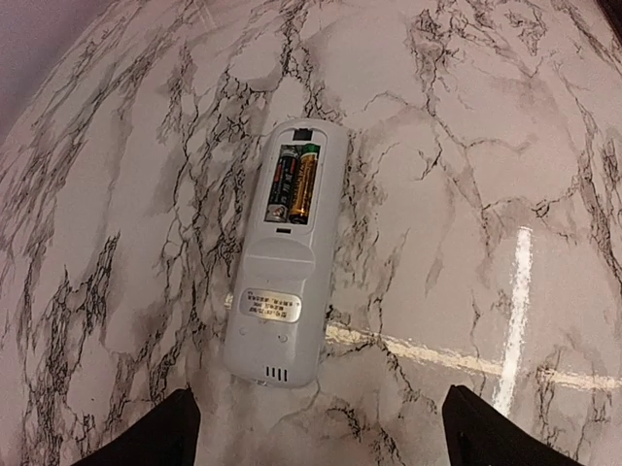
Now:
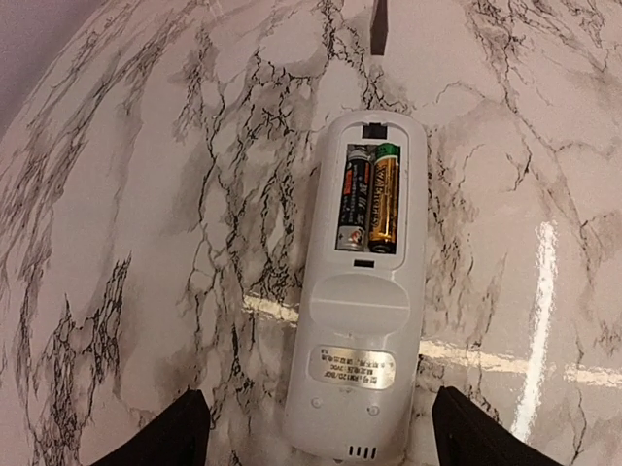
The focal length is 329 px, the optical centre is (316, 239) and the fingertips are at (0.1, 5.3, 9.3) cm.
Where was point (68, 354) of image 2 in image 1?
[64, 313]
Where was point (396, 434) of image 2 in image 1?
[302, 361]
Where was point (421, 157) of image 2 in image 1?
[337, 154]
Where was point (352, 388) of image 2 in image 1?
[267, 320]
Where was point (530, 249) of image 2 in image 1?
[430, 227]
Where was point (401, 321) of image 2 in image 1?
[307, 272]
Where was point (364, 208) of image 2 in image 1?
[288, 191]
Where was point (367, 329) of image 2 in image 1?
[282, 277]
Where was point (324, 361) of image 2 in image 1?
[249, 300]
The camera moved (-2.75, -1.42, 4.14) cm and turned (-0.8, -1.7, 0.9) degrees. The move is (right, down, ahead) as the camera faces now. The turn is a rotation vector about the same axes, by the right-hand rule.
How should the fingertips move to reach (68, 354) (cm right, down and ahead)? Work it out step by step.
In image 1: (64, 313)
Lens distortion: too large to triangulate
Depth ≈ 14.4 cm
Right of the camera ≈ -14.3 cm
Down from the camera ≈ 6.6 cm
Offset = (right, down, depth) − fingertips = (-14.3, 6.6, 14.4) − (0.1, 5.3, 9.3) = (-14.4, 1.3, 5.1) cm
Would the fingertips close on that exact spot? no
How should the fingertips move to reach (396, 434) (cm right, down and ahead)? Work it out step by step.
In image 1: (302, 361)
Lens distortion: too large to triangulate
Depth ≈ 9.4 cm
Right of the camera ≈ 2.6 cm
Down from the camera ≈ 6.5 cm
Offset = (right, down, depth) − fingertips = (2.6, 6.5, 9.4) − (0.1, 5.3, 9.3) = (2.5, 1.2, 0.1) cm
Would the fingertips close on that exact spot? maybe
